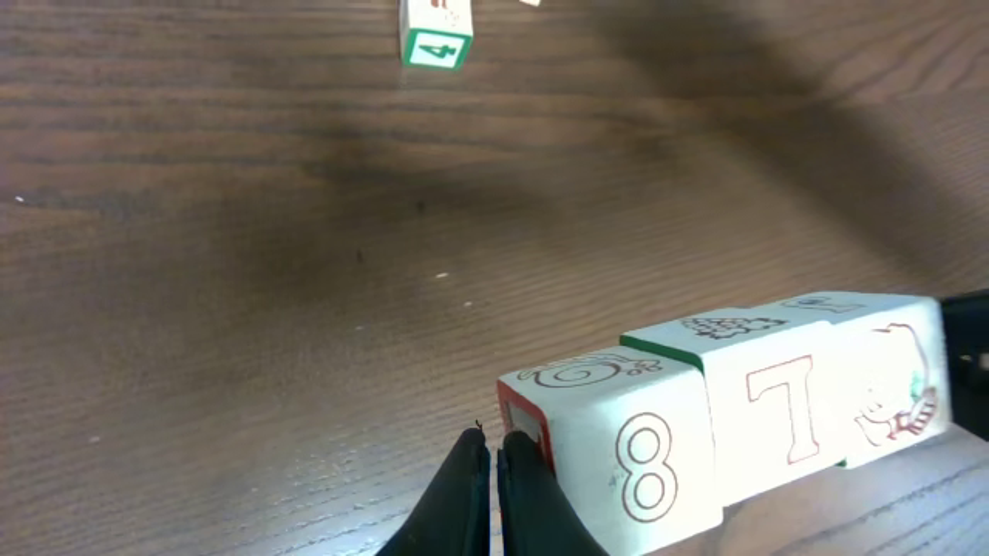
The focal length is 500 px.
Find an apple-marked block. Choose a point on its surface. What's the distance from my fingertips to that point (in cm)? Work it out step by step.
Where the fingertips would meet: at (492, 457), depth ~ 9.5 cm
Apple-marked block: at (887, 325), depth ~ 10.3 cm
Ahead = object depth - fingertip depth = 10.3 - 9.5 = 0.8 cm
Right of the fingertips ~ 8.2 cm
Down from the fingertips ~ -2.4 cm
Distance = sqrt(ahead**2 + right**2 + down**2) = sqrt(0.8**2 + 8.2**2 + (-2.4)**2) = 8.6 cm
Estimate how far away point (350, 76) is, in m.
0.241
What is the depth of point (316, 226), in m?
0.222
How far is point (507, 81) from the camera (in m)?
0.269
